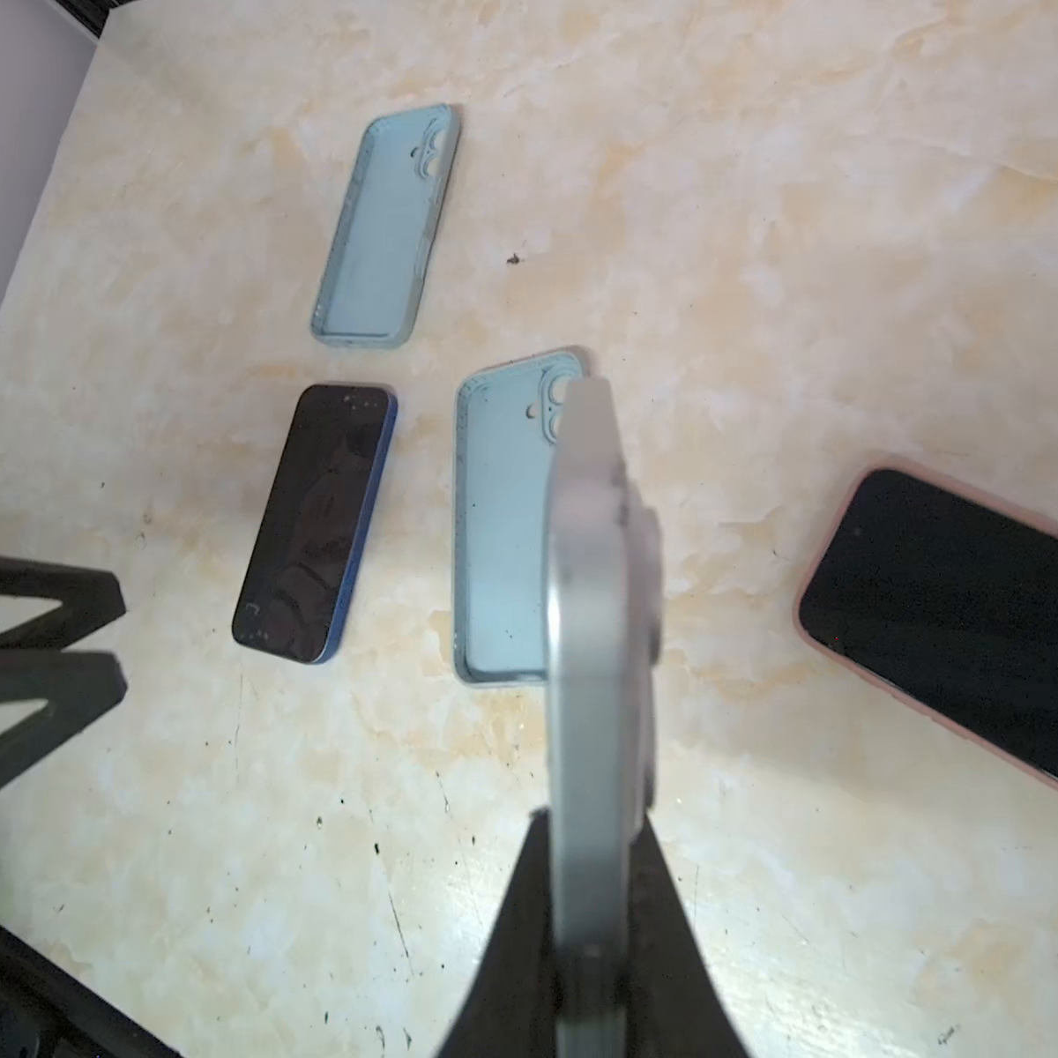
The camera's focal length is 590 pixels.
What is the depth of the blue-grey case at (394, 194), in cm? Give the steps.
Physical size ~ 15.7 cm
Opposite edges: (355, 346), (417, 109)
Size in the image = sqrt((417 - 355)**2 + (346 - 109)**2) = 245 px
Depth = focal length * physical size / size in the image = 590 * 15.7 / 245 = 37.8 cm
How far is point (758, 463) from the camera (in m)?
0.258
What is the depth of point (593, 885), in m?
0.064
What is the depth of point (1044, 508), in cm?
21.7
